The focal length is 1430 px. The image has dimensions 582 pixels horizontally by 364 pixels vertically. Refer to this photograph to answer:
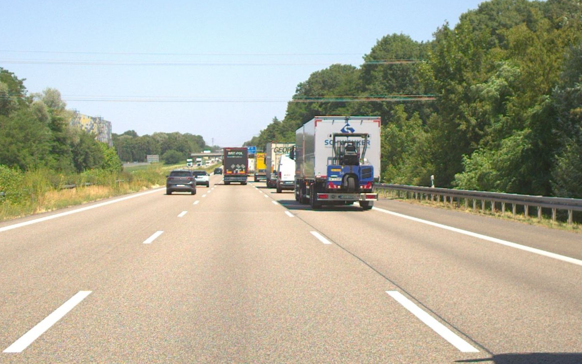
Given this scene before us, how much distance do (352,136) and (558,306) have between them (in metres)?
37.7

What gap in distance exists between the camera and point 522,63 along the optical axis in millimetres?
64005

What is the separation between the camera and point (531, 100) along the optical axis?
202 feet

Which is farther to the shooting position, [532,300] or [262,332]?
[532,300]

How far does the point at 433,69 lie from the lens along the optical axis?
75.4 metres

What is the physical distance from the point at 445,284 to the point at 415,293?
1.69 meters

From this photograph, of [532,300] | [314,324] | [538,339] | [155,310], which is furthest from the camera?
[532,300]

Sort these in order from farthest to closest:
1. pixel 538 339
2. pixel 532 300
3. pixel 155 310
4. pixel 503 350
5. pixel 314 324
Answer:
pixel 532 300
pixel 155 310
pixel 314 324
pixel 538 339
pixel 503 350

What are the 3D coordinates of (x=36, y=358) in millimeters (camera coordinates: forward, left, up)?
(11506, 2060, -1417)

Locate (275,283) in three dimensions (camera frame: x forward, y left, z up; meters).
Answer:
(19.25, 0.21, -1.36)

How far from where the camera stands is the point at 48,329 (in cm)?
1355

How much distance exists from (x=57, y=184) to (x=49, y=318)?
43289 mm

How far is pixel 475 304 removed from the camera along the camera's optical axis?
54.1ft

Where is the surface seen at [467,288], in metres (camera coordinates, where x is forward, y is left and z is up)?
(18.54, -2.28, -1.37)

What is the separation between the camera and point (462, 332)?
1343 cm

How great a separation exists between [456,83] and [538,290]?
58050 millimetres

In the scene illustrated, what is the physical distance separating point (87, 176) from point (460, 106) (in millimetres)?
19941

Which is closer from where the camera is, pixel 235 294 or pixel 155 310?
pixel 155 310

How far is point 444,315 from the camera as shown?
15.4m

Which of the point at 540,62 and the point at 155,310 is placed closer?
the point at 155,310

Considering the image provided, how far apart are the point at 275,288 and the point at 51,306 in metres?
3.56

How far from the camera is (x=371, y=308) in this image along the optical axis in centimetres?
1599

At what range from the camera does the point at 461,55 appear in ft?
244
